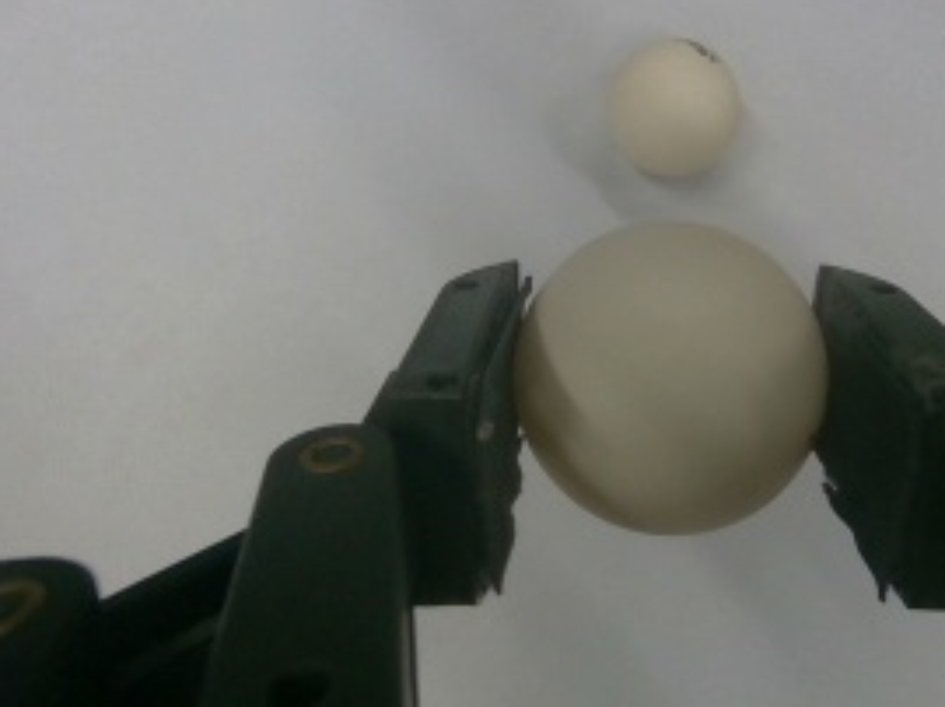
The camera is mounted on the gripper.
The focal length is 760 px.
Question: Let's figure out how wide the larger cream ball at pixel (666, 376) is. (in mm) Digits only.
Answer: 37

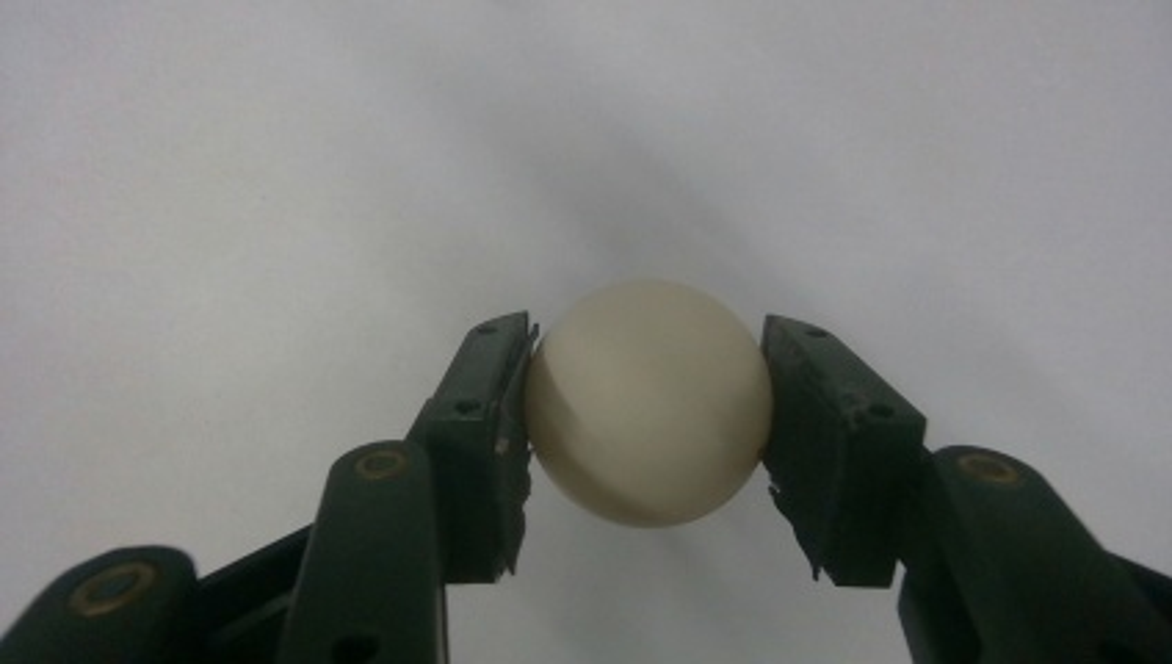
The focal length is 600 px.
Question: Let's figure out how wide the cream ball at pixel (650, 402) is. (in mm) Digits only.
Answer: 36

